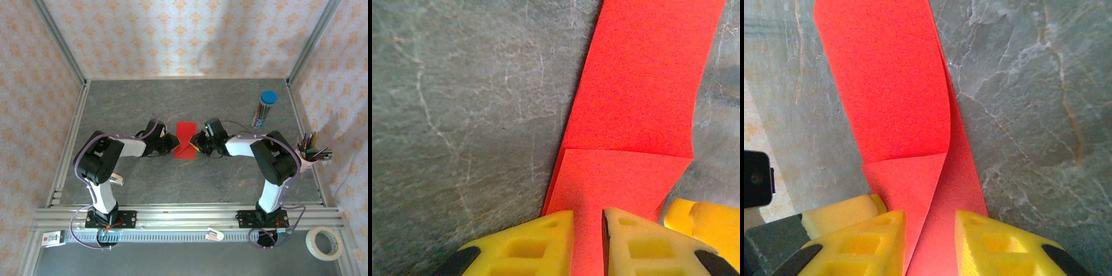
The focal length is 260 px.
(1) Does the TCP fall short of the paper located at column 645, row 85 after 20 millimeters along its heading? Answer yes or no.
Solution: Yes
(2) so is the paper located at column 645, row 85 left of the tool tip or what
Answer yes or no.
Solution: No
